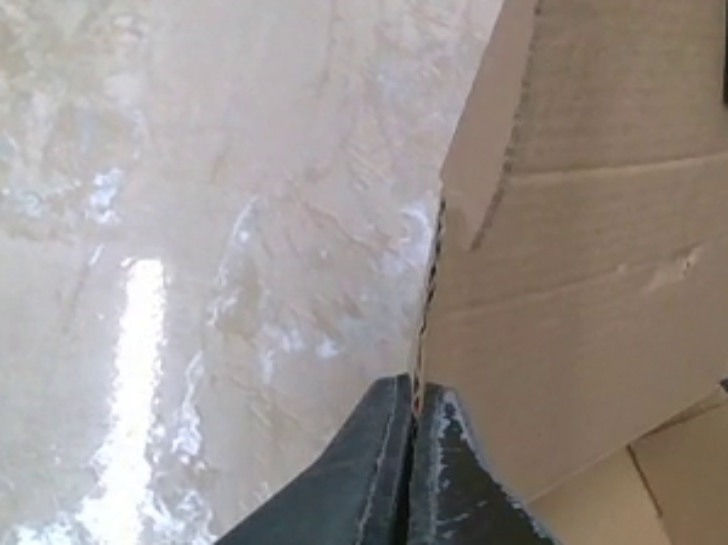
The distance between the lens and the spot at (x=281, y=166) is 46.7 cm.
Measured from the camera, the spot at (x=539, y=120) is 16.5 cm away.
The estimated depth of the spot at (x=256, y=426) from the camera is 41.5 cm.
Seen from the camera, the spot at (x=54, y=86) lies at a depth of 47.3 cm.
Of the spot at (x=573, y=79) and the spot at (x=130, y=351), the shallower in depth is the spot at (x=573, y=79).
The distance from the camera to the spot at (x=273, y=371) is 42.5 cm.
